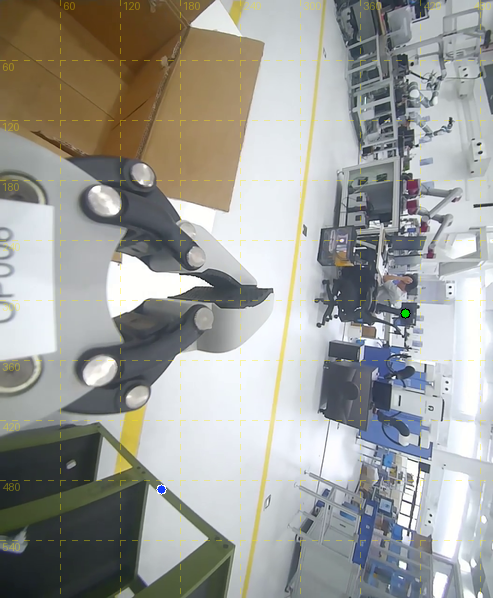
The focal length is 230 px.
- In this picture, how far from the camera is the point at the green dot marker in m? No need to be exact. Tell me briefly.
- It's about 3.2 m away.
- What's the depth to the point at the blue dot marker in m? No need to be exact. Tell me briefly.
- I'd estimate 0.6 m.
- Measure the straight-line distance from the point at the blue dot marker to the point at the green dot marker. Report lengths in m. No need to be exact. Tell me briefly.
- approx 3.6 m
